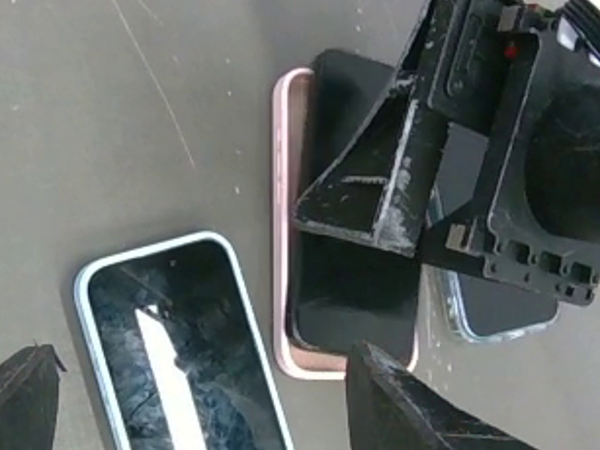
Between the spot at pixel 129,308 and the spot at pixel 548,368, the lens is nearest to the spot at pixel 129,308.
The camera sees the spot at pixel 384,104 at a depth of 0.308 m.
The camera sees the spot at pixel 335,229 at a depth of 0.322 m.
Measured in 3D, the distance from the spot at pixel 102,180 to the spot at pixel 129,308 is 0.059 m.
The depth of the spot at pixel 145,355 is 0.316 m.
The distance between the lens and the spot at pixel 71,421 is 0.304 m.
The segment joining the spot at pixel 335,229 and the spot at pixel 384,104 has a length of 0.054 m.
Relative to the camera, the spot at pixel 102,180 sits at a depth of 0.332 m.
